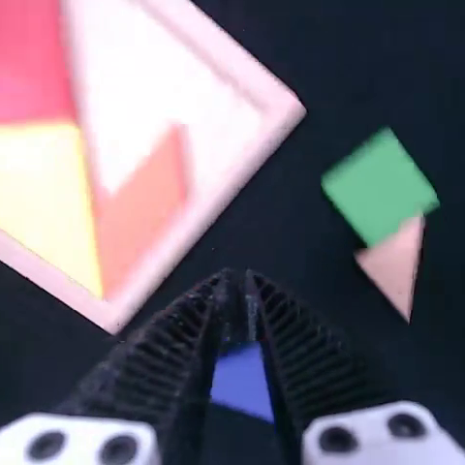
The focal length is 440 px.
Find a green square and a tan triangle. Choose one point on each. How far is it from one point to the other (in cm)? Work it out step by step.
Green square: pixel (380, 186), depth ≈ 18.0 cm
Tan triangle: pixel (395, 266), depth ≈ 18.7 cm
Offset across the image ≈ 3.5 cm
Depth offset = 18.7 - 18.0 = 0.7 cm
Straight-line distance = √(offset across the image² + depth offset²) = √(3.5² + 0.7²) = 3.6 cm
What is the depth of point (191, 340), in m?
0.099
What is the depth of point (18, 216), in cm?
16.7
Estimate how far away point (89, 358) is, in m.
0.185
